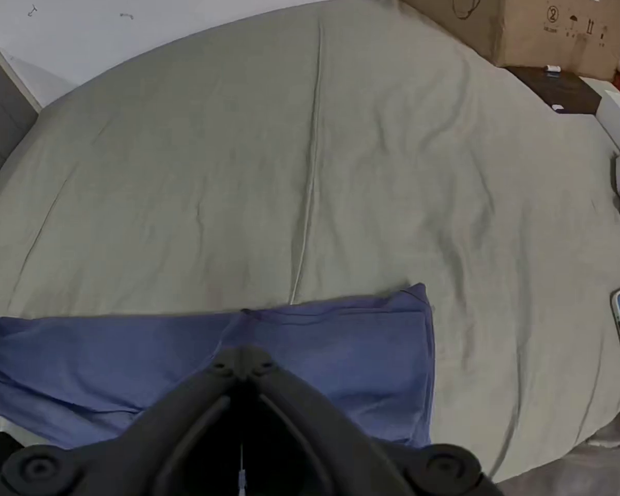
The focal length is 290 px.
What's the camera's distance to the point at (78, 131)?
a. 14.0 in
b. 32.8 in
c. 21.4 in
c.

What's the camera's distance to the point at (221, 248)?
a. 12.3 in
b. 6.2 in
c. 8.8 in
a.

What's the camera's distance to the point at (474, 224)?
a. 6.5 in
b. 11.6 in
b.

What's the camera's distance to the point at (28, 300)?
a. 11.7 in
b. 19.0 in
a.

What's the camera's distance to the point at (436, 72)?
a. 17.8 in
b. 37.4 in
a.

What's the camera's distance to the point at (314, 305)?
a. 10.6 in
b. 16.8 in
a.

